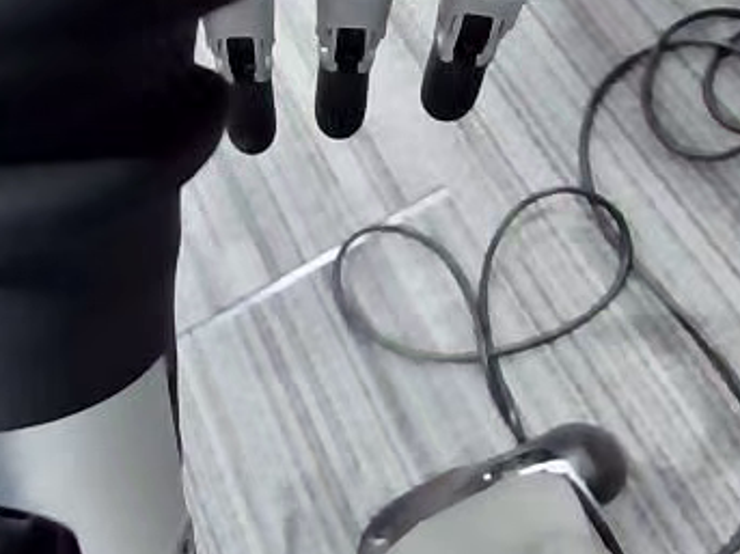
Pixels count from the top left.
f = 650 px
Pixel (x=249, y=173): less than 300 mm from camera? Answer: no
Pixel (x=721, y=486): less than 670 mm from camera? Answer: yes
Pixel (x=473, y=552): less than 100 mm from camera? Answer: no
